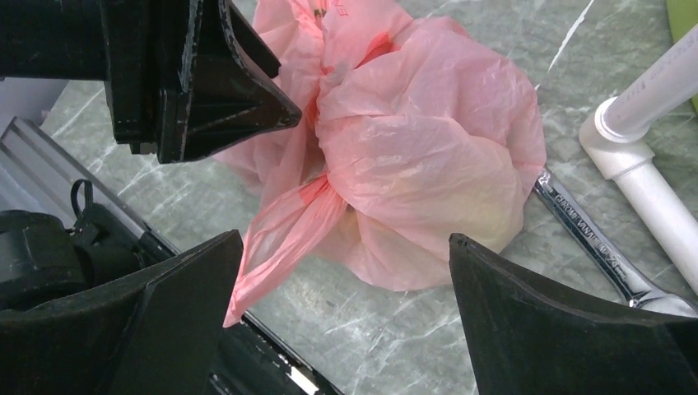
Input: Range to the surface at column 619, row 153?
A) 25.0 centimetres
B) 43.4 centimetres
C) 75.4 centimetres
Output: A
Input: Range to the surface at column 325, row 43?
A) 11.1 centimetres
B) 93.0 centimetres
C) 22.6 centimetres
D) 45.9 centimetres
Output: C
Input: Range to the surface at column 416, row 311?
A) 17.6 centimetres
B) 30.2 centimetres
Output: B
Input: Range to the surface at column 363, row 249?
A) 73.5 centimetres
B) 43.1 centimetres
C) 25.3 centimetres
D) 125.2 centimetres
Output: C
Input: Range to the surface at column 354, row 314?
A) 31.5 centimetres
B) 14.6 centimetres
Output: A
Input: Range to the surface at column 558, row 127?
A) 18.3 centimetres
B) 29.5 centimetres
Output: B
